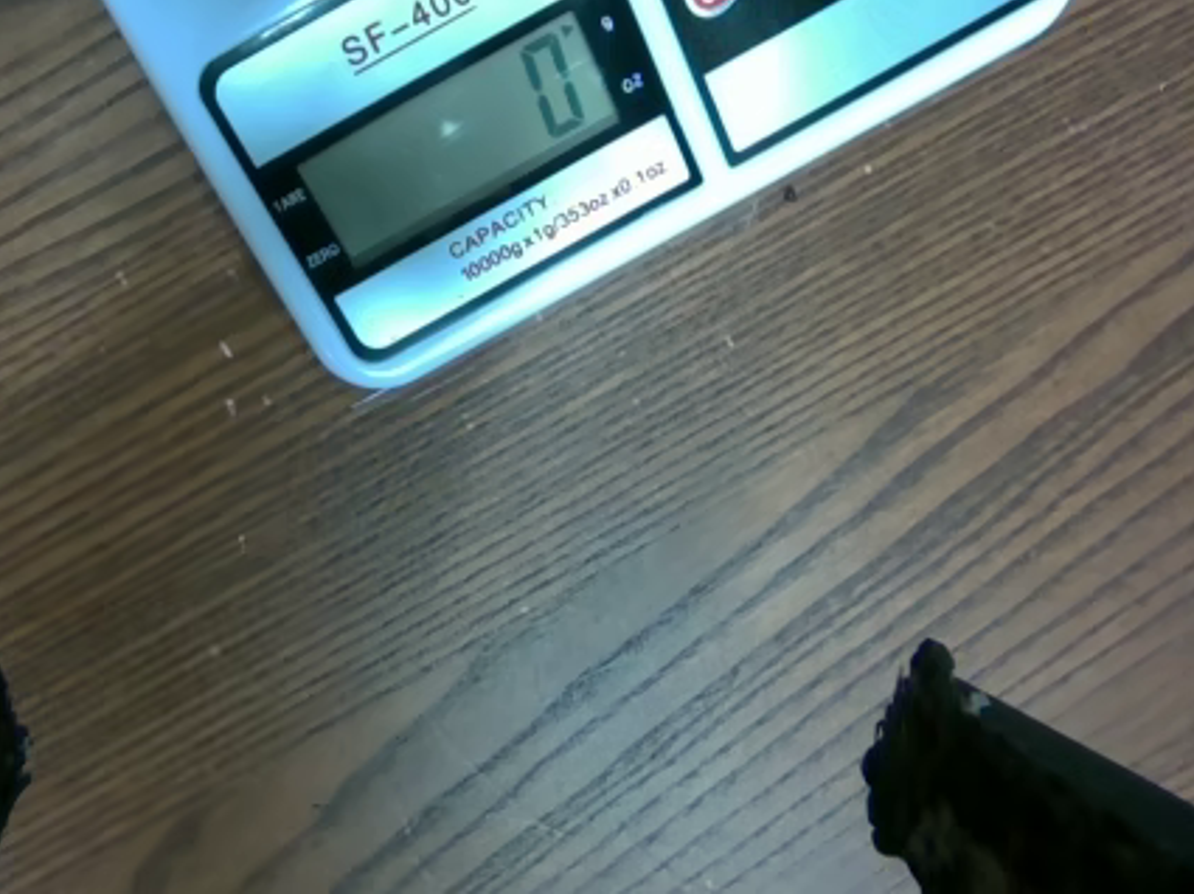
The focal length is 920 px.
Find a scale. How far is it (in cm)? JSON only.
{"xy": [493, 74], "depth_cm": 14.8}
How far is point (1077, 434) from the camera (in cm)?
19.5
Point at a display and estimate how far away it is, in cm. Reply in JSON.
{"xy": [442, 153], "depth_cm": 15.1}
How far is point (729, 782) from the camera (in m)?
0.205
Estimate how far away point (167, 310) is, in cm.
16.9
